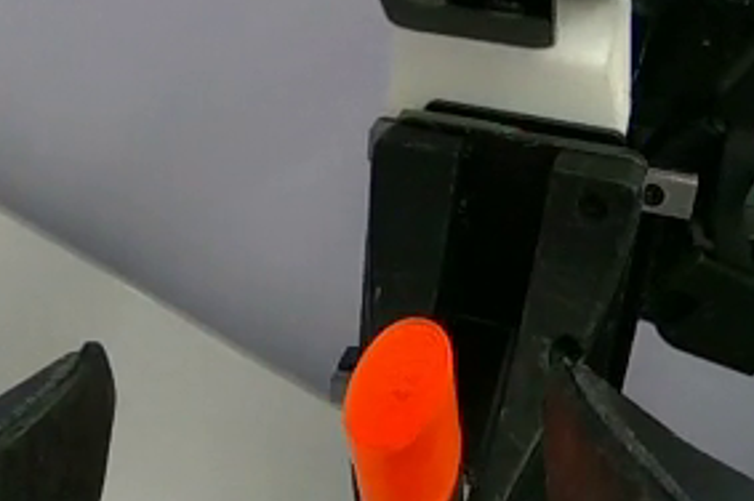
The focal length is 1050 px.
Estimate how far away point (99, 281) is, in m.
0.84
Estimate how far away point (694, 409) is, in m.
0.87
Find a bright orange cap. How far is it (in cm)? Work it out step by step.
Pixel: (400, 403)
Edges: (348, 435), (460, 422)
Span in pixels = √((460 - 348)² + (435 - 422)²) = 113 px
Physical span ≈ 2.1 cm
Distance from the camera = focal length · physical span / span in pixels = 1050 · 2.1 / 113 = 19.5 cm
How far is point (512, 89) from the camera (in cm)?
25.6
